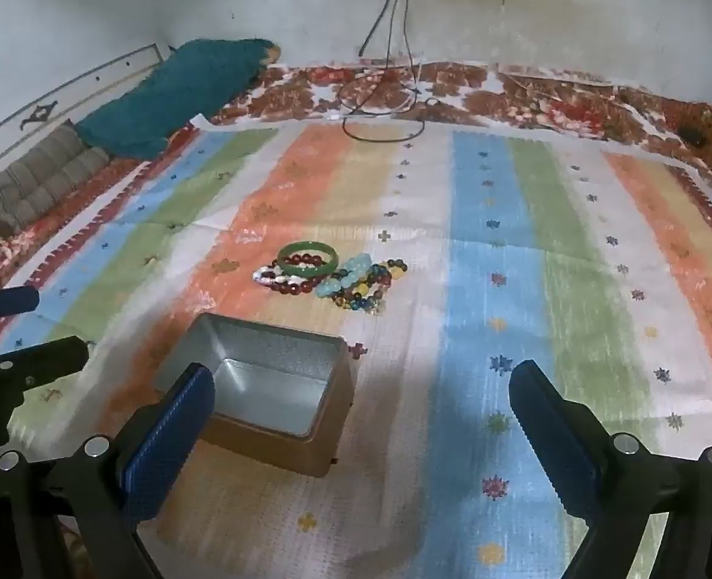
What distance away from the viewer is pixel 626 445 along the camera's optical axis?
0.062 meters

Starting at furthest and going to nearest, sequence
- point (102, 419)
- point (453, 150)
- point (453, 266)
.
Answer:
point (453, 150)
point (453, 266)
point (102, 419)

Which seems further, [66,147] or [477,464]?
[66,147]

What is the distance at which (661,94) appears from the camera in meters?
0.738

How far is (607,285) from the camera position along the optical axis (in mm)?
381

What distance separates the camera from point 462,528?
0.221 m

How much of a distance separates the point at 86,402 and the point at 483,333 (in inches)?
16.44

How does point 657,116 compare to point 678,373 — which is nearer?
point 678,373

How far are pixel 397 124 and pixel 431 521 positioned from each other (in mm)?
738

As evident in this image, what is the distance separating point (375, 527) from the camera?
22.6 centimetres

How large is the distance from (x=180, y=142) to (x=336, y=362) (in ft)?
2.520

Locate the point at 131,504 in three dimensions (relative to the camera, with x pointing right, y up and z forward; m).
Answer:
(-0.048, -0.047, 0.059)

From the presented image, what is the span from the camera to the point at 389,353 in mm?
348

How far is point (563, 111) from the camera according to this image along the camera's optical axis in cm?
75.0

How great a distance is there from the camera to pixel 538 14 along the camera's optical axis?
737 millimetres

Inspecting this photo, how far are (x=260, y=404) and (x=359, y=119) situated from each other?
26.76 inches

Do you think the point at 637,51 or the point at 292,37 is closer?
the point at 637,51

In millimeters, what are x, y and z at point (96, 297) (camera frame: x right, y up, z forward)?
(-362, -17, 429)

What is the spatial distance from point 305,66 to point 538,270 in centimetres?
99.7

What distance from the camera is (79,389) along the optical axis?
1.034 ft

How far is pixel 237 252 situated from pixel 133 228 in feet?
0.787

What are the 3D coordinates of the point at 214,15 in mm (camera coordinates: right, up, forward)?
(-502, 935, 966)

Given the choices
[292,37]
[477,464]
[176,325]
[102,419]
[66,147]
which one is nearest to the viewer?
[477,464]
